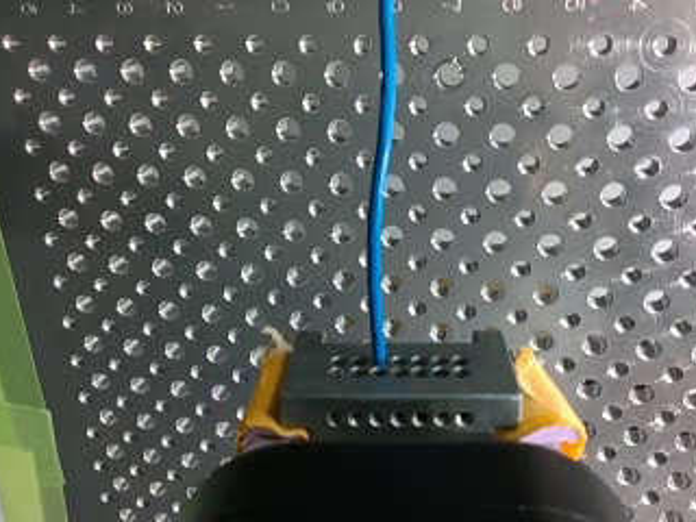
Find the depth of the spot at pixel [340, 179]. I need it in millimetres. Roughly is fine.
253
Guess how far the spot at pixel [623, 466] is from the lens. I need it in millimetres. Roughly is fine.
267
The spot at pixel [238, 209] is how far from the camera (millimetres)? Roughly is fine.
267
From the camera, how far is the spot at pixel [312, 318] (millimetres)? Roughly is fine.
276
